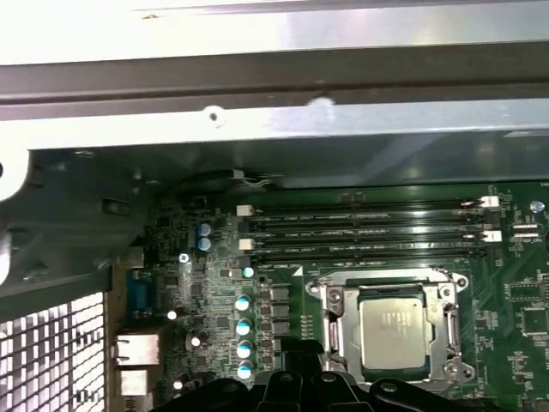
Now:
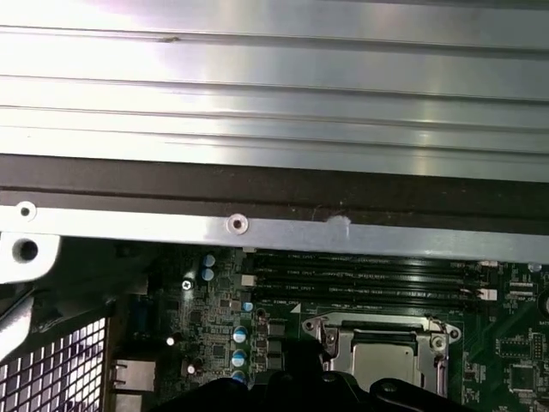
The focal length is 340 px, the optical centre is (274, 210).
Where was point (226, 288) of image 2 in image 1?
[225, 258]
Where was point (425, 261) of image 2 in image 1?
[425, 210]
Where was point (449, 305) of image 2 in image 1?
[454, 253]
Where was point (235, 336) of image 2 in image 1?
[238, 304]
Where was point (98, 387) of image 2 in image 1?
[101, 364]
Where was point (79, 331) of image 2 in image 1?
[74, 302]
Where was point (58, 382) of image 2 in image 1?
[56, 352]
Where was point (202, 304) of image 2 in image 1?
[202, 276]
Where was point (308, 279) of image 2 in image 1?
[307, 240]
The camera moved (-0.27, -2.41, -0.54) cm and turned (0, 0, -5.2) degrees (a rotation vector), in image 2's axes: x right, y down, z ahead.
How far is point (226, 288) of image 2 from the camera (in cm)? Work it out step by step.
Same point in image 1: (225, 258)
Lens distortion: small
Without the rotation = (225, 258) rotated by (0, 0, 5.2) degrees = (221, 253)
Disparity in y = 253 - 288 = -35 px
Pixels from centre = 253 - 210 = 43 px
Depth = (focal length * move down - pixels from centre * move ahead) / disparity = (340 * (-2.41) - 43 * (-0.54)) / (-35) = (-819.4 - (-23.22)) / (-35) = -796.18 / (-35) = 22.7 cm
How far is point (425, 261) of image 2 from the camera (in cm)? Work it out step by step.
Same point in image 1: (425, 210)
Lens distortion: small
Without the rotation = (425, 210) rotated by (0, 0, 5.2) degrees = (424, 224)
Disparity in y = 224 - 261 = -37 px
Pixels from centre = 224 - 210 = 14 px
Depth = (focal length * move down - pixels from centre * move ahead) / disparity = (340 * (-2.41) - 14 * (-0.54)) / (-37) = (-819.4 - (-7.56)) / (-37) = -811.84 / (-37) = 21.9 cm
